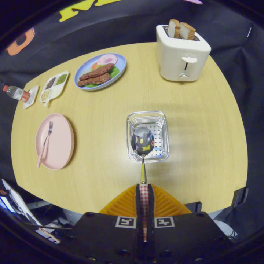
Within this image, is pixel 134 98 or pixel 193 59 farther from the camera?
pixel 134 98

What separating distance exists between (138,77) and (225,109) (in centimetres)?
31.6

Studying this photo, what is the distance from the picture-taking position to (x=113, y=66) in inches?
14.05

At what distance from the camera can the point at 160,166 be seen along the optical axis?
287 mm

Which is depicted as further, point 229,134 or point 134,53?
point 134,53

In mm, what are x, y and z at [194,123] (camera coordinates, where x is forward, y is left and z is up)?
(295, -173, 29)

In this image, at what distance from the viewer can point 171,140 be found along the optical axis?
0.975ft

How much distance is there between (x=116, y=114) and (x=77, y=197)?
34.7 centimetres

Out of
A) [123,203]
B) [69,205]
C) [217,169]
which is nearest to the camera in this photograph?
[123,203]

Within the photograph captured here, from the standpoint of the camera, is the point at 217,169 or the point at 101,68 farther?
the point at 101,68

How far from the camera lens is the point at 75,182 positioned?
0.320 metres

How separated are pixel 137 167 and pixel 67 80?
0.495 m

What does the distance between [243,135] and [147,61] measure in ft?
1.491

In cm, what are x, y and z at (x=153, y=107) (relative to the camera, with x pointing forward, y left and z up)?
(32.8, -6.0, 8.2)

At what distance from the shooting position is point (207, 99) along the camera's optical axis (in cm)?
30.1

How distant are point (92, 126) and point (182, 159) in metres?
0.281

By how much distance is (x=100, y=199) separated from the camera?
0.971 ft

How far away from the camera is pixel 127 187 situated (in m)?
0.294

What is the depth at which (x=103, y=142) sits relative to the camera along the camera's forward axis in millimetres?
333

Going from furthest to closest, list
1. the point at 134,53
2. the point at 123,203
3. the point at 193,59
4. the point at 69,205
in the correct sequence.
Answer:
1. the point at 134,53
2. the point at 69,205
3. the point at 193,59
4. the point at 123,203

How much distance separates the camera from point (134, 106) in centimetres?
34.0

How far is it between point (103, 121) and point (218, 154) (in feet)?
1.168

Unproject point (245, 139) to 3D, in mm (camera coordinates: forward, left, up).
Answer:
(248, -364, -25)
